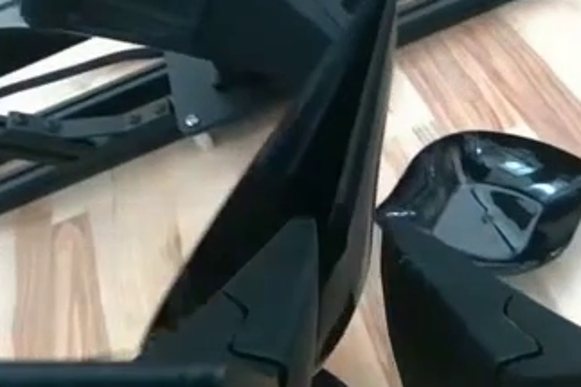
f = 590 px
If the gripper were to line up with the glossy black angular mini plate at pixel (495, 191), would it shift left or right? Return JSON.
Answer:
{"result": "right"}
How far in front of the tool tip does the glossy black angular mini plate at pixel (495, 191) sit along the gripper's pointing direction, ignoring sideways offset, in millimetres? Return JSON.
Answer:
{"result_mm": 176}
